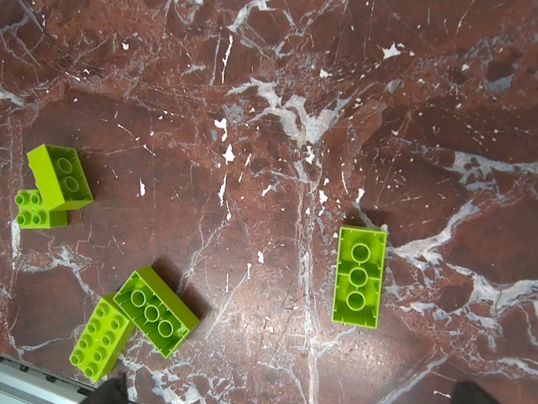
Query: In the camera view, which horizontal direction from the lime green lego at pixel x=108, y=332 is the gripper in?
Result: Right.
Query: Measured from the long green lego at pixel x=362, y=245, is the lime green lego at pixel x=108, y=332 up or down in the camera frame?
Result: Down.
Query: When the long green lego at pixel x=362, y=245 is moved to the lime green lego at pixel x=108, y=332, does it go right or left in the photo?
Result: Left.
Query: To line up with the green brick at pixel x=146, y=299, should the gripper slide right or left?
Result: Left.
